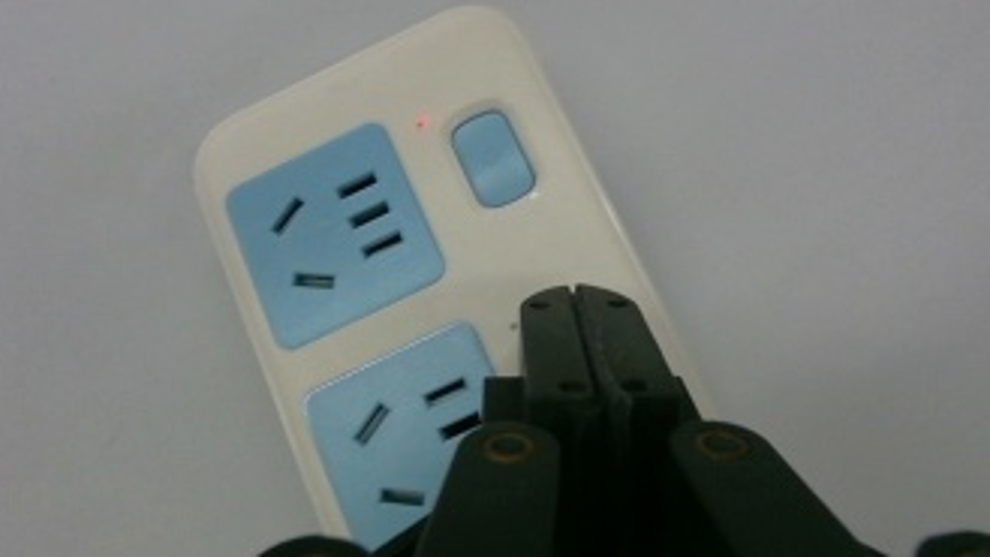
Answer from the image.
If the robot collected items in top-down order as shown in the photo, which of the power strip or the blue rocker switch would be collected later?
The power strip.
With y measured upward from the image's bottom edge, which of the blue rocker switch or the power strip comes first when sorting by y ascending?
The power strip.
